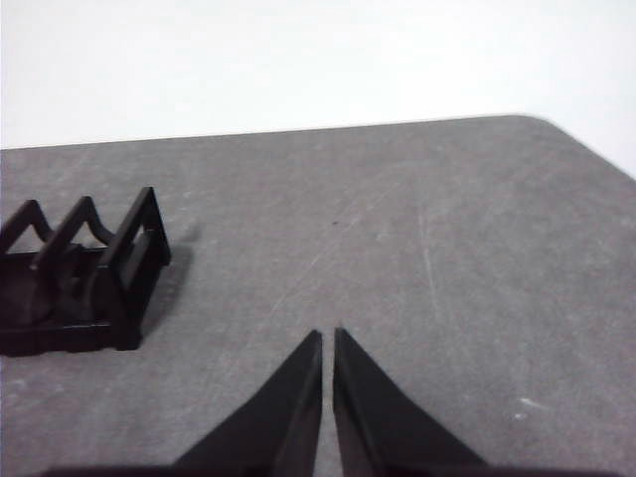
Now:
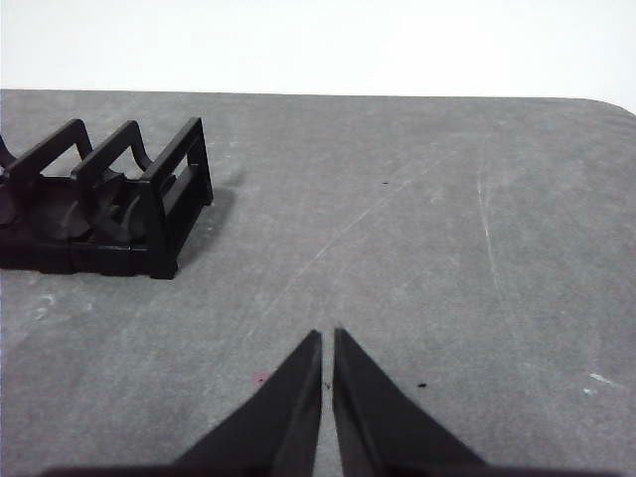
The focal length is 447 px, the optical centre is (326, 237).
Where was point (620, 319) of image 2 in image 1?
[546, 342]
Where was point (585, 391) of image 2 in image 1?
[516, 416]
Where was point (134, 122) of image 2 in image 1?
[88, 198]
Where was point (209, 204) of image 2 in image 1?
[167, 264]
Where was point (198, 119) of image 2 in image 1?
[150, 189]
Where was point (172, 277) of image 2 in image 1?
[137, 347]
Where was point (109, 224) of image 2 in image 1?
[71, 303]
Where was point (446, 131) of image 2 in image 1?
[389, 162]
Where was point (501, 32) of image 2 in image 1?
[431, 62]
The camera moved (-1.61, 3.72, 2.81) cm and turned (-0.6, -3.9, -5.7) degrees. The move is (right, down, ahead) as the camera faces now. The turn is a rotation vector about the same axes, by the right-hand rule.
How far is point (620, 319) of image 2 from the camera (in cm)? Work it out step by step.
Same point in image 1: (546, 342)
Lens distortion: small
Corrected for the turn = (546, 342) rotated by (0.6, 3.9, 5.7) degrees = (573, 364)
Shift in x = 573 - 620 = -47 px
Pixels from centre = 573 - 326 = 247 px
Depth = (focal length * move right - pixels from centre * move ahead) / shift = (447 * (-1.61) - 247 * 2.81) / (-47) = (-719.67 - 694.07) / (-47) = -1413.74 / (-47) = 30.1 cm
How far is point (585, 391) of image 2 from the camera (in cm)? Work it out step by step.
Same point in image 1: (516, 416)
Lens distortion: small
Corrected for the turn = (516, 416) rotated by (0.6, 3.9, 5.7) degrees = (533, 436)
Shift in x = 533 - 585 = -52 px
Pixels from centre = 533 - 326 = 207 px
Depth = (focal length * move right - pixels from centre * move ahead) / shift = (447 * (-1.61) - 207 * 2.81) / (-52) = (-719.67 - 581.67) / (-52) = -1301.34 / (-52) = 25.0 cm
